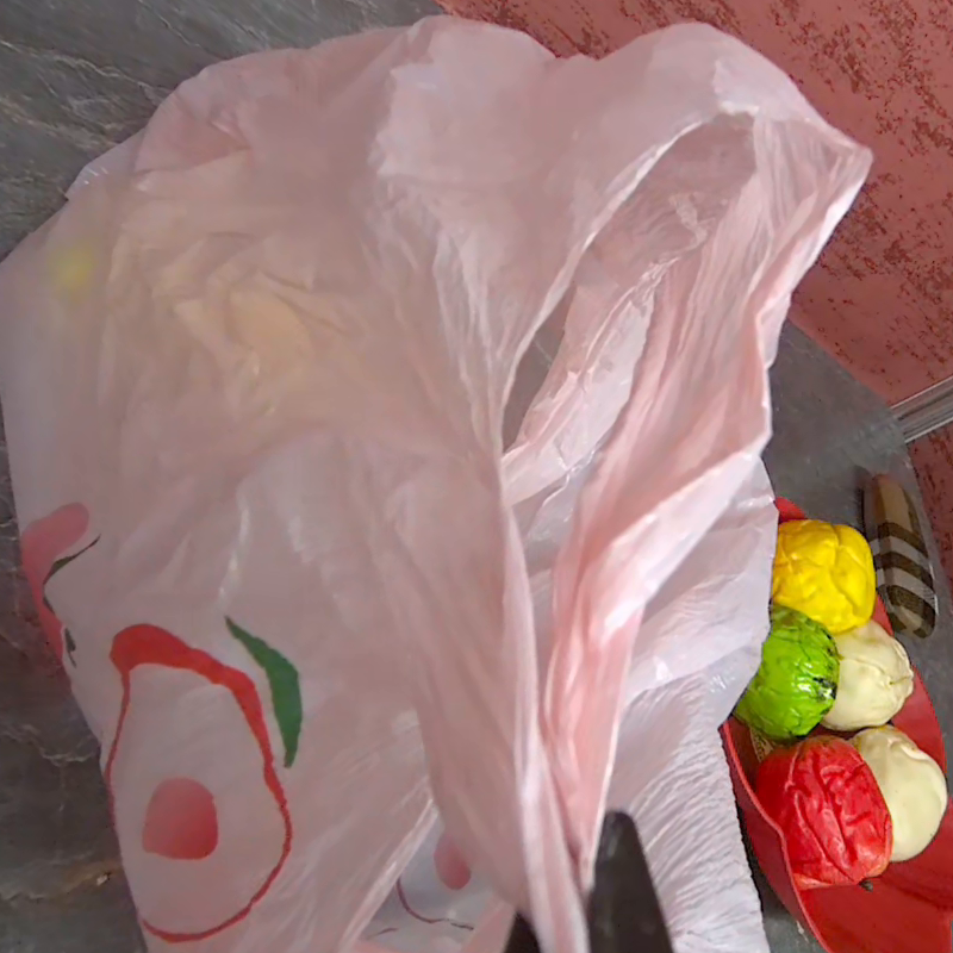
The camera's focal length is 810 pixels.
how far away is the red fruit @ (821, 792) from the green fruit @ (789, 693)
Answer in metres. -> 0.048 m
